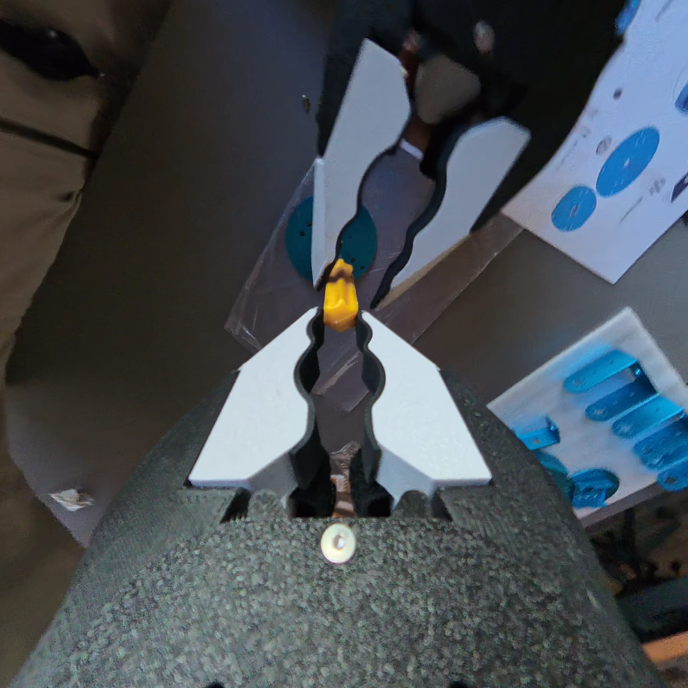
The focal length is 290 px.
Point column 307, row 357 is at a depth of 0.101 m.
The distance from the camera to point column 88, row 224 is 0.254 m.
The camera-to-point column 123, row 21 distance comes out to 0.196 m.
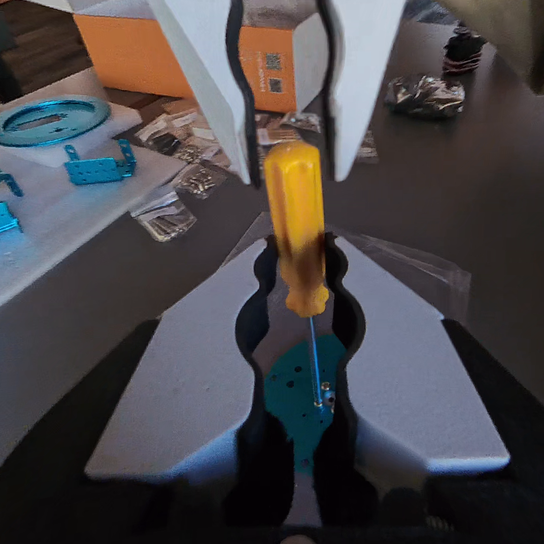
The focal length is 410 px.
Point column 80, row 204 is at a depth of 0.374 m.
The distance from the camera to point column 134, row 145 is 0.446 m.
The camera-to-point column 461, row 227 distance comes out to 0.311 m.
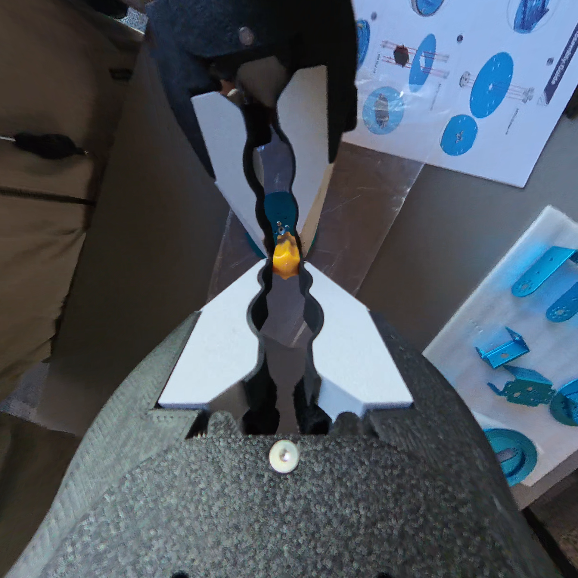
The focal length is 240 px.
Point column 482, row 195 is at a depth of 0.260 m.
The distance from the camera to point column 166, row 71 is 0.119 m.
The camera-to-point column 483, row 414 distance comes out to 0.336 m.
